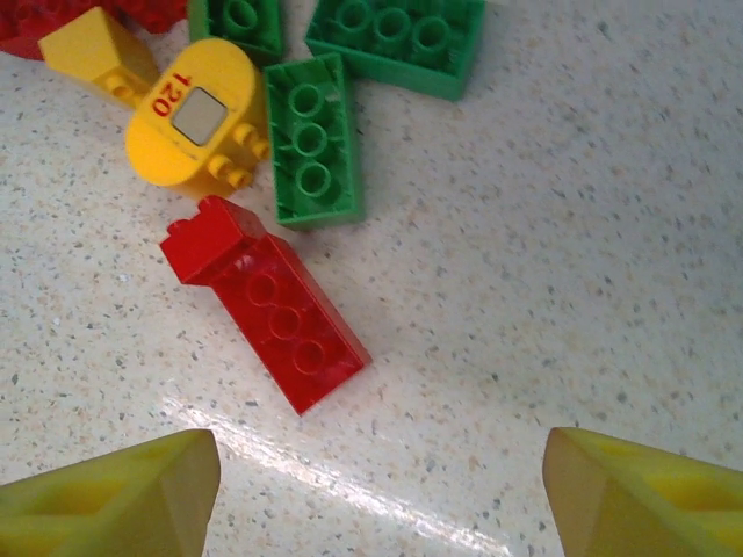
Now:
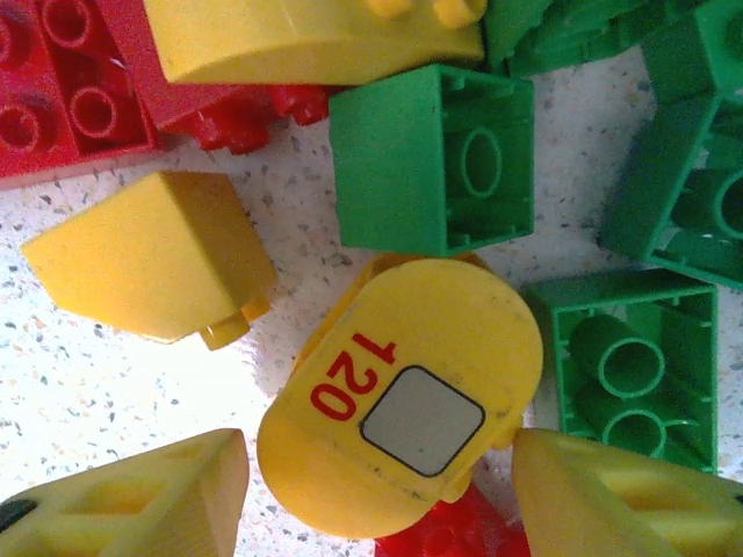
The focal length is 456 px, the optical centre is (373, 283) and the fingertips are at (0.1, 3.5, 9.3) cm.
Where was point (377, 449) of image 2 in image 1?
[178, 131]
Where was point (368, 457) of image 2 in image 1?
[173, 136]
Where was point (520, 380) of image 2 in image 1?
[242, 91]
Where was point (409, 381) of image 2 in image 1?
[195, 95]
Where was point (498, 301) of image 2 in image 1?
[233, 53]
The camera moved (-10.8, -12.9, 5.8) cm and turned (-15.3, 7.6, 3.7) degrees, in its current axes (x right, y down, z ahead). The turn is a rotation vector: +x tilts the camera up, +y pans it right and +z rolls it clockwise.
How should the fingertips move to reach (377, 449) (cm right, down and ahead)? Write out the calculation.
In image 1: (178, 131)
Lens distortion: small
Without the rotation = (178, 131) rotated by (15.3, -7.6, -3.7) degrees = (50, -22)
Shift in y = -22 - 449 = -471 px
Pixels from centre = -22 - 283 = -305 px
Depth = (focal length × move down - pixels from centre × move ahead) / shift = (456 × (-12.9) - (-305) × 5.8) / (-471) = (-5882.4 - (-1769)) / (-471) = -4113.4 / (-471) = 8.7 cm
Right of the camera = (x - centre x) × depth / focal length = (377 - 373) × 8.7 / 456 = 0.1 cm
Down from the camera = (y - centre y) × depth / focal length = (449 - 283) × 8.7 / 456 = 3.2 cm
Offset = (right, down, depth) - fingertips = (0.1, 3.2, 8.7) - (0.1, 3.5, 9.3) = (0.0, -0.3, -0.6) cm
Between the fingers? yes
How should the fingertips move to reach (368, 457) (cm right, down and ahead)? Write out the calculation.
In image 1: (173, 136)
Lens distortion: small
Without the rotation = (173, 136) rotated by (15.3, -7.6, -3.7) degrees = (45, -15)
Shift in y = -15 - 457 = -472 px
Pixels from centre = -15 - 283 = -298 px
Depth = (focal length × move down - pixels from centre × move ahead) / shift = (456 × (-12.9) - (-298) × 5.8) / (-472) = (-5882.4 - (-1728.4)) / (-472) = -4154 / (-472) = 8.8 cm
Right of the camera = (x - centre x) × depth / focal length = (368 - 373) × 8.8 / 456 = -0.1 cm
Down from the camera = (y - centre y) × depth / focal length = (457 - 283) × 8.8 / 456 = 3.4 cm
Offset = (right, down, depth) - fingertips = (-0.1, 3.4, 8.8) - (0.1, 3.5, 9.3) = (-0.2, -0.1, -0.5) cm
Between the fingers? yes
